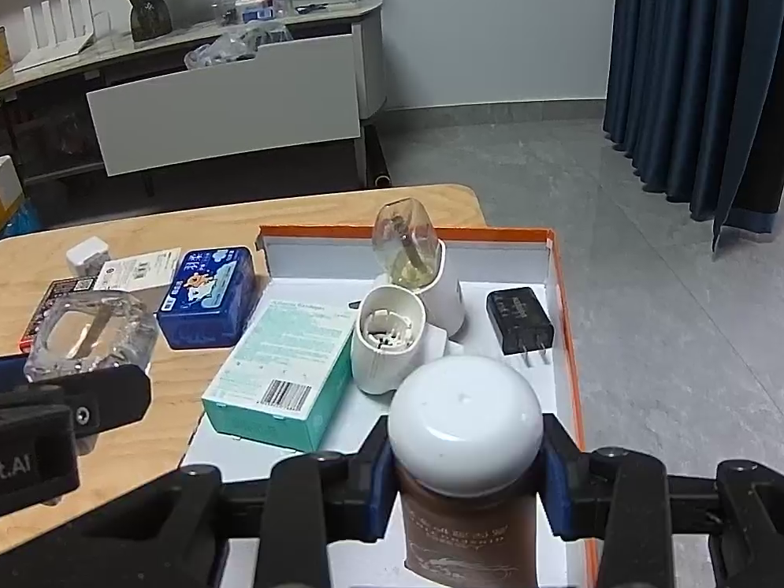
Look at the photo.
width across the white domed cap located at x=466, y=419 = 3 centimetres.
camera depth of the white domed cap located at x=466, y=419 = 10 centimetres.
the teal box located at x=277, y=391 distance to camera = 32 centimetres.
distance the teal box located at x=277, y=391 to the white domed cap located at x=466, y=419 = 24 centimetres.
